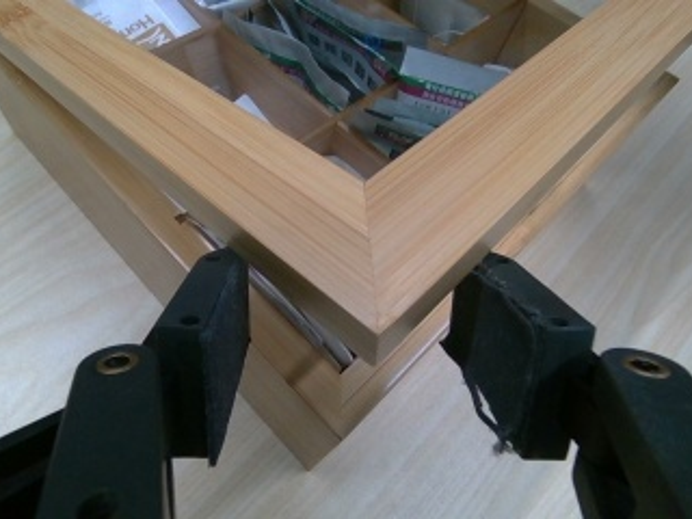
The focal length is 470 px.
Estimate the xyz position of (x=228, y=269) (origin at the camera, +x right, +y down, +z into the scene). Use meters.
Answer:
(-0.023, 0.002, 0.089)

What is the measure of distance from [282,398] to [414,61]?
13.3 centimetres

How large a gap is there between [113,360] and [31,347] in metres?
0.152

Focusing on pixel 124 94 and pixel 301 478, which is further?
pixel 301 478

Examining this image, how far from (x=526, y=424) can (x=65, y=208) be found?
22.4 cm

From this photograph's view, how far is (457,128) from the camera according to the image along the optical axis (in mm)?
101

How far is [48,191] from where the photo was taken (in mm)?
222

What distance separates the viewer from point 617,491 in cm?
6.6

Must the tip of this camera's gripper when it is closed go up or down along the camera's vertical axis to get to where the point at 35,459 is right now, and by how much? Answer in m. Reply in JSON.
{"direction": "down", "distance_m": 0.020}

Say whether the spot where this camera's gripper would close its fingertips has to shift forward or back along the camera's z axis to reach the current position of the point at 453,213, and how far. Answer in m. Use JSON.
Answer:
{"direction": "back", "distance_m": 0.024}

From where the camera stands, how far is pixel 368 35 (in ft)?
0.640

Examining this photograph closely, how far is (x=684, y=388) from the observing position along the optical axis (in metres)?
0.065

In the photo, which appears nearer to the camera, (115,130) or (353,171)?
(115,130)

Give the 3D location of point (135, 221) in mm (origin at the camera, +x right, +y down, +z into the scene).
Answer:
(-67, -12, 145)

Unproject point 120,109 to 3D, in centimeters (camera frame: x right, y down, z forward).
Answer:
(-5.3, -3.5, 10.5)

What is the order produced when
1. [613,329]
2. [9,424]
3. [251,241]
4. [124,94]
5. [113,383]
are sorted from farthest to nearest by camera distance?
[613,329]
[9,424]
[124,94]
[251,241]
[113,383]

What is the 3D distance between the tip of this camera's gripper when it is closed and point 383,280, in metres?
0.033

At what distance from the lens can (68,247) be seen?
20.9cm

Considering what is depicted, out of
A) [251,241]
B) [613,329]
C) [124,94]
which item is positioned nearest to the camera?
[251,241]

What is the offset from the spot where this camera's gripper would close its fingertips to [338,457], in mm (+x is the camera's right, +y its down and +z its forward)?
(-5, 71, 72)

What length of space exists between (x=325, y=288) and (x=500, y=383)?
35mm

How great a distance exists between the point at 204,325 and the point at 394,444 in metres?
0.144

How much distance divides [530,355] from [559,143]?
0.050 metres

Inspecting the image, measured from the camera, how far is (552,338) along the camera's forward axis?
0.073 metres

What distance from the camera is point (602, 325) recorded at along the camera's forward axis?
23.9cm

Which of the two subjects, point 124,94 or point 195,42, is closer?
point 124,94

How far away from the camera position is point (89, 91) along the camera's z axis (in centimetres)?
11.1
